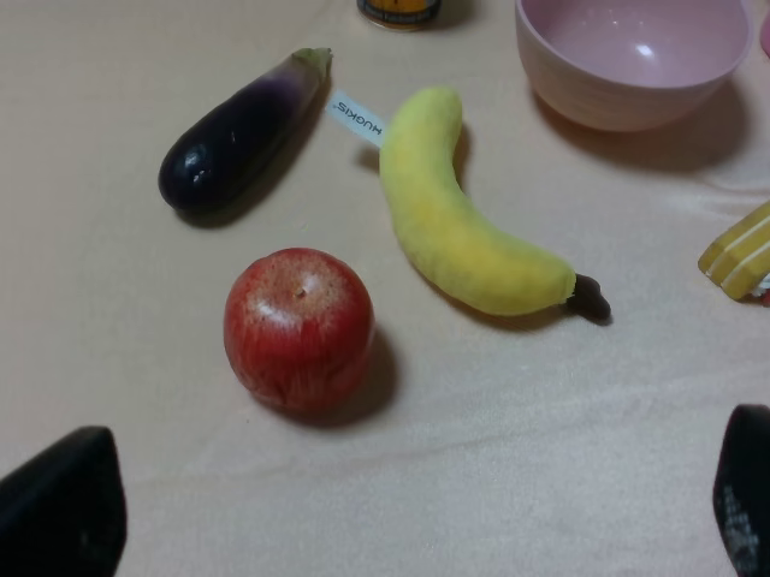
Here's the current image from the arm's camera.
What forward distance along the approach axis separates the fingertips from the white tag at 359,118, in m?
Measured along the approach axis, the fingertips are short of the white tag at 359,118 by 0.345 m.
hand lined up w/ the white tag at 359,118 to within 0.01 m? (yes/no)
No
